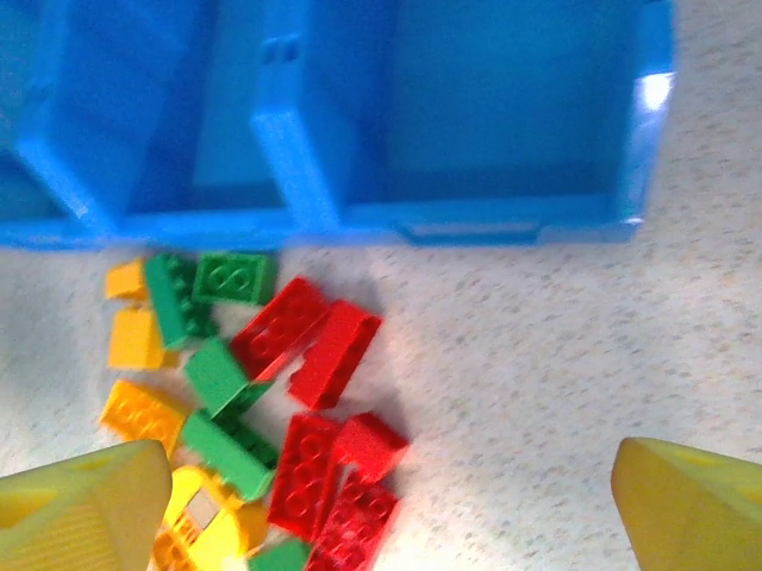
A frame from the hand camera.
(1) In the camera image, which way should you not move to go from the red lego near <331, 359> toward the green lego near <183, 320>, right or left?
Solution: Right.
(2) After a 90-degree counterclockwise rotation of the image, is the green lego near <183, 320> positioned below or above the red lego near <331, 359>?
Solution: Below.
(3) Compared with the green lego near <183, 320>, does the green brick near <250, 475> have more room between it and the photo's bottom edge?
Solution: No.
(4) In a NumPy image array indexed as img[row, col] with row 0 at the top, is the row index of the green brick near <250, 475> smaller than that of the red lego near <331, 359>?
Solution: No.
